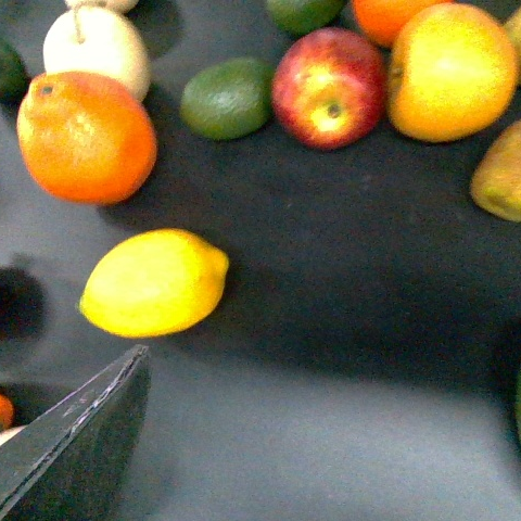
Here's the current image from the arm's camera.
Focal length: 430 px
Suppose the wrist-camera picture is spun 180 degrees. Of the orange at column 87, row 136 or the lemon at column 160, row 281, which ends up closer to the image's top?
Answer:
The lemon
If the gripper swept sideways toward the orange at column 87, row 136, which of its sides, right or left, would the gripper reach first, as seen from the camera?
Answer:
Right
